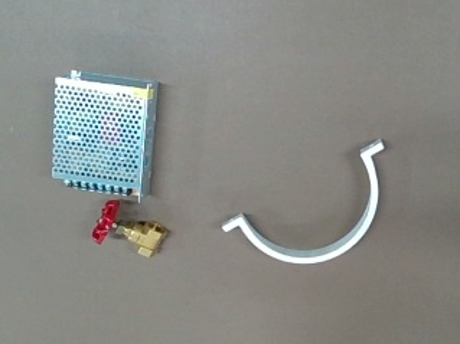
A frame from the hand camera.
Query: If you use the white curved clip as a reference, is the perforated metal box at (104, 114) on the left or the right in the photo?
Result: left
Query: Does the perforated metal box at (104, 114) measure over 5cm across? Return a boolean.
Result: true
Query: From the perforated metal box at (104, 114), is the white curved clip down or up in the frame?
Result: down
